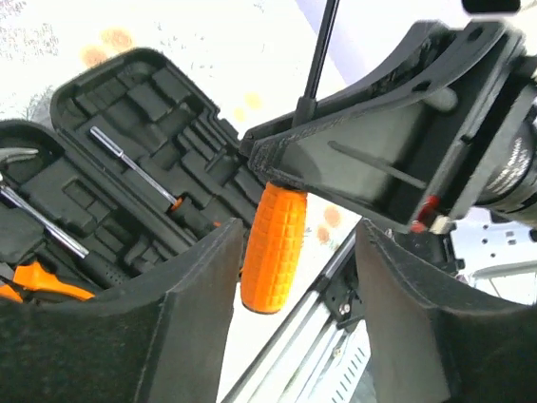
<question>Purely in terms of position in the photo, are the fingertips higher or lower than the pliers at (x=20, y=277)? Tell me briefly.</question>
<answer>The fingertips are higher in the photo.</answer>
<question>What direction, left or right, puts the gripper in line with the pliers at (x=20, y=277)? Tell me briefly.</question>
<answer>That's left.</answer>
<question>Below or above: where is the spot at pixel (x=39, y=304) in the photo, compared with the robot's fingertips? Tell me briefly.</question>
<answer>The spot at pixel (x=39, y=304) appears below the robot's fingertips in the photo.</answer>
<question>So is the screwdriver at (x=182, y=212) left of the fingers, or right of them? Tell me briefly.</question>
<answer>Left!</answer>
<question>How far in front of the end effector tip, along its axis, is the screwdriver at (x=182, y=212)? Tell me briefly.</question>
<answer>Looks like 123 mm.</answer>
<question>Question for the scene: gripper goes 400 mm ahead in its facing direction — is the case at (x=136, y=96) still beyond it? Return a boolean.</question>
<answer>false</answer>
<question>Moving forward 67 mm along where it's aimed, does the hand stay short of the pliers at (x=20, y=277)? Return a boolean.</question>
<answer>false</answer>
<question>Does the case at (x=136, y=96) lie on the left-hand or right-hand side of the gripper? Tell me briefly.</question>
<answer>That's left.</answer>
